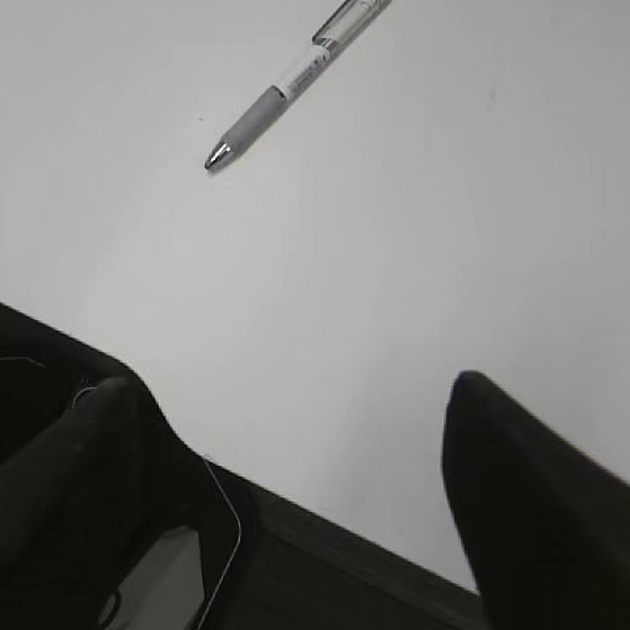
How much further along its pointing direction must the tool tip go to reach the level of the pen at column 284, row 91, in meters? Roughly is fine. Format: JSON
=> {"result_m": 0.24}
